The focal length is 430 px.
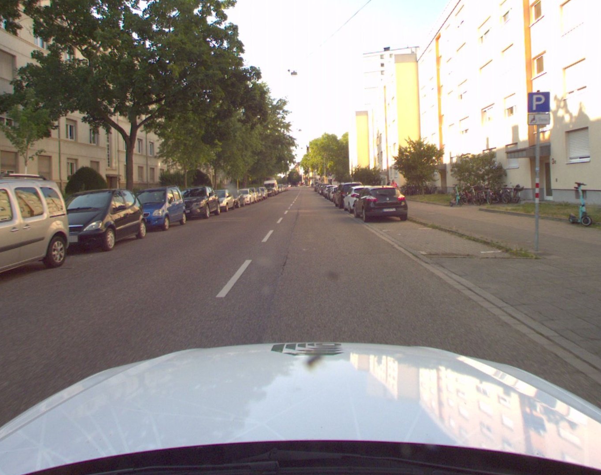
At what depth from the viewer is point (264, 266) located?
824cm

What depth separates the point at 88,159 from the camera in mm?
35016

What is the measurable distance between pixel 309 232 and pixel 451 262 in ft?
21.2

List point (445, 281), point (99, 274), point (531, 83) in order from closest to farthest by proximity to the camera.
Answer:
point (445, 281) < point (99, 274) < point (531, 83)

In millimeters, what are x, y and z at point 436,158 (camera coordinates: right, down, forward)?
(11132, -6395, 34151)

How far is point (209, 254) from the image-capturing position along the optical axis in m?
9.82

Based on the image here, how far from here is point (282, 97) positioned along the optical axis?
228 ft

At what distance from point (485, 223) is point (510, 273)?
7894mm

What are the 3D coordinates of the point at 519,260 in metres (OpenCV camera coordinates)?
(4.03, 0.40, 7.93)

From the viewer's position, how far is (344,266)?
8217mm

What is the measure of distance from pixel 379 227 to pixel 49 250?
10352mm

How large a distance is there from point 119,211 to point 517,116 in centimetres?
2092

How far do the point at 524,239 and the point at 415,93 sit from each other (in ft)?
134

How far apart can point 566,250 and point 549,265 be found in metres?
1.64

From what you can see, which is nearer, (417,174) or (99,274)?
(99,274)

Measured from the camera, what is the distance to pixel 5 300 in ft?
20.1

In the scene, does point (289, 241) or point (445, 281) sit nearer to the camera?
point (445, 281)

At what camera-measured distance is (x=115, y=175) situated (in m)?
40.5

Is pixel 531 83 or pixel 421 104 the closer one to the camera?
pixel 531 83

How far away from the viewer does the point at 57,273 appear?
8010 mm

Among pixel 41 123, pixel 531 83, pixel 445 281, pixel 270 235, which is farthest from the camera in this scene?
pixel 531 83

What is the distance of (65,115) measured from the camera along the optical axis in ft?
71.3

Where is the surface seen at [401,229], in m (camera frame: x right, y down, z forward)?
(3.41, -0.30, 14.42)
